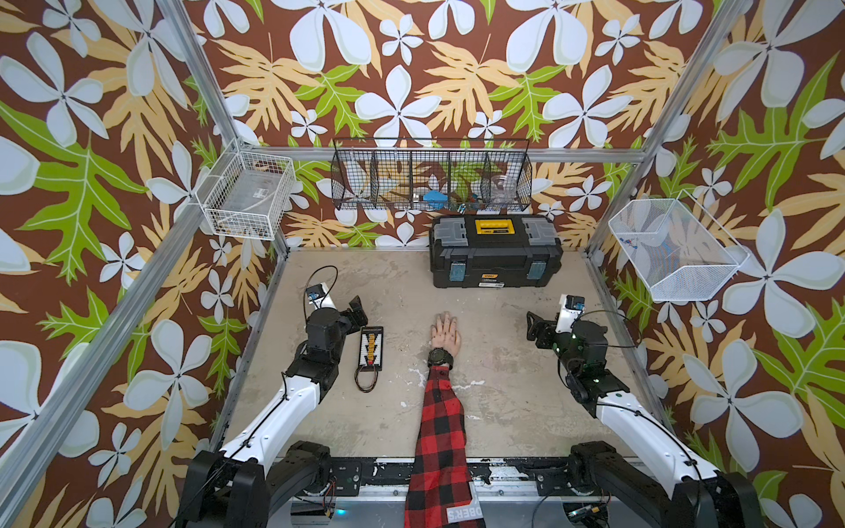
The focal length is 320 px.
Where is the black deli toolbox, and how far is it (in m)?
(466, 251), 0.987 m
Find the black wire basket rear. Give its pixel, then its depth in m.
(400, 173), 1.005 m
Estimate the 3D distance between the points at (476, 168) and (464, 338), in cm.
51.8
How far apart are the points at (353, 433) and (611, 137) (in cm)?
109.1
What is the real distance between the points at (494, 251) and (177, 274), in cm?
81.9
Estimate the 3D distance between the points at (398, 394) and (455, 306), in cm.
33.8
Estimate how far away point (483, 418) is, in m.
0.85
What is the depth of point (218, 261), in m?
0.88
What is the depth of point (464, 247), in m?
0.99
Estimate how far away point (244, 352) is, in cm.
101.3
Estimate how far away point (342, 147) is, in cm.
94.3
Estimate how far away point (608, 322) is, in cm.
104.5
